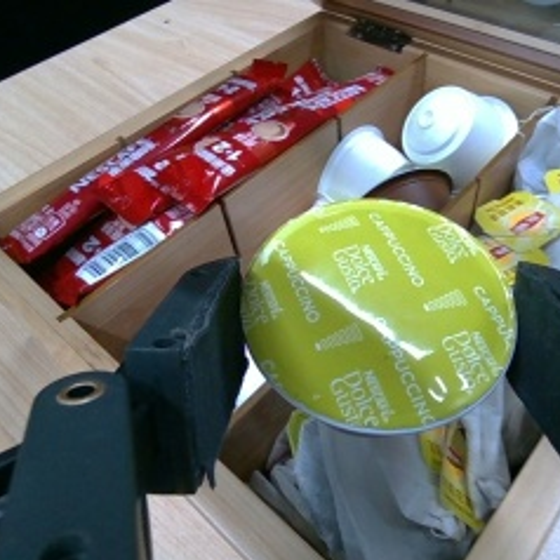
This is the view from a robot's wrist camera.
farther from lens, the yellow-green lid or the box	The box.
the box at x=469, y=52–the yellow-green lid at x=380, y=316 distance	8.0 in.
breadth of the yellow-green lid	1.8 in.
